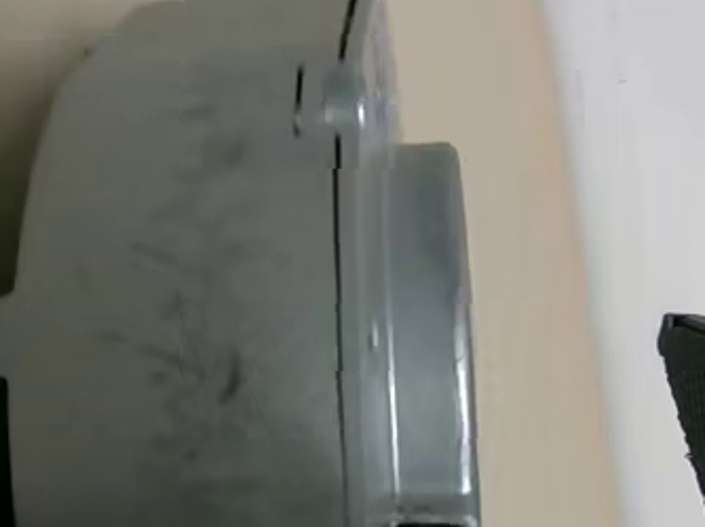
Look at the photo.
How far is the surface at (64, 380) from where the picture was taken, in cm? About 6.3 cm from the camera.
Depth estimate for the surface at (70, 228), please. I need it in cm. About 6.6 cm.
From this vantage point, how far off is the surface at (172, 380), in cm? It's 6.3 cm away.
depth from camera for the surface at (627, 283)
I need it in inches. Approximately 21.0 in.
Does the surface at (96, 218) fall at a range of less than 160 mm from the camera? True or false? true
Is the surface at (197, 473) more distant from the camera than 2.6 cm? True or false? true
